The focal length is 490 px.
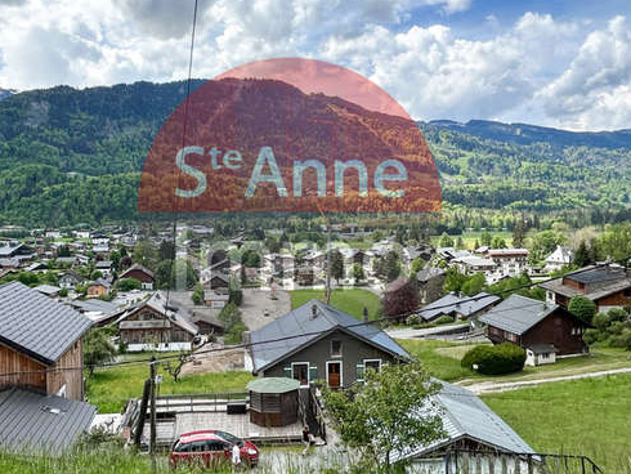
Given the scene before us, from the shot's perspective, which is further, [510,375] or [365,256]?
[365,256]

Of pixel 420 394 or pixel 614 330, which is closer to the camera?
pixel 420 394

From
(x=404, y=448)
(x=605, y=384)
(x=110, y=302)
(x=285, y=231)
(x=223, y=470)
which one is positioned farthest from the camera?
(x=285, y=231)

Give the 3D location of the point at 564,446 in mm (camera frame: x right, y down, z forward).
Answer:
(8082, 6832, 17145)

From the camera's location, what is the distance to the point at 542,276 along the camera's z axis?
74068 millimetres

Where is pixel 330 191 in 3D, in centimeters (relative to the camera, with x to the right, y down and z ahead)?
(188, -734, 7635)

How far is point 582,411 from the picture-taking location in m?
24.2

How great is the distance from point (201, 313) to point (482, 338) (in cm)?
2906

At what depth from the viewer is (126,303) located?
55280 millimetres

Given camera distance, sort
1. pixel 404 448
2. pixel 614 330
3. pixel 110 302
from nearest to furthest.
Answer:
1. pixel 404 448
2. pixel 614 330
3. pixel 110 302

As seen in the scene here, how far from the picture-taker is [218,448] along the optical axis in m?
15.3

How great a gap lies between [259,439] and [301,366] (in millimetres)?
5986

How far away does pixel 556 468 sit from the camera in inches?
164

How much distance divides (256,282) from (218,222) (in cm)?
1455

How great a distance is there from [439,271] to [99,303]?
1713 inches

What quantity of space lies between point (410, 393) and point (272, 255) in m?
57.0

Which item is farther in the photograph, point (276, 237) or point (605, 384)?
point (276, 237)

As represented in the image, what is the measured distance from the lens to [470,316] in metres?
49.6

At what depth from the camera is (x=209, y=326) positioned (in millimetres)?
50849

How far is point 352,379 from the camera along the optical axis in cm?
2646

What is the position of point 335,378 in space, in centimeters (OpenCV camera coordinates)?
(88, 739, 2641)

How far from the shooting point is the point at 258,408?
2253cm

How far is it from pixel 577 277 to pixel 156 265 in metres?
55.5
